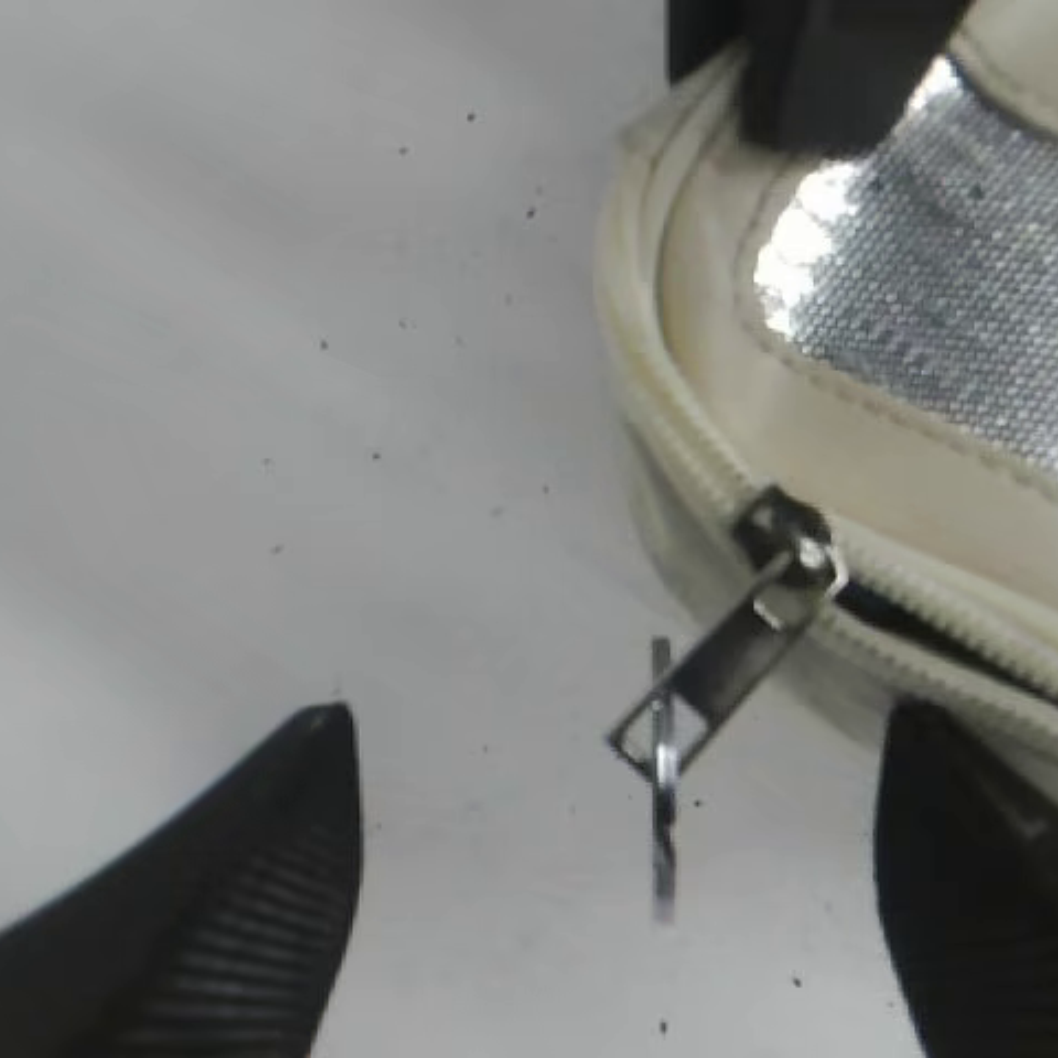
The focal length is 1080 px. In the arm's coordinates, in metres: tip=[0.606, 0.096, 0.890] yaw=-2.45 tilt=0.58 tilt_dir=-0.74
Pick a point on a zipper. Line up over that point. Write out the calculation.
Zipper: at (792, 541)
Spot straight below the gripper: (657, 751)
Gap right in the image ≈ 0.019 m
Gap up in the image ≈ 0.023 m
Image right, in the arm's axes = (cos(yaw), sin(yaw)) = (cos(-2.45), sin(-2.45)) = (-0.770, -0.638)
Image up, in the arm's axes = (-sin(yaw), cos(yaw)) = (0.638, -0.770)
Move = gap right × image right + gap up × image up = 0.019 × (-0.770, -0.638) + 0.023 × (0.638, -0.770) = (0.000, -0.030) m
Target = tip + move = (0.606, 0.096) + (0.000, -0.030) = (0.606, 0.066) m
Distance to move = √(0.000² + (-0.030)²) = 0.030 m
Already lined up (within 0.02 m)? 0.030 ≥ 0.02, so no
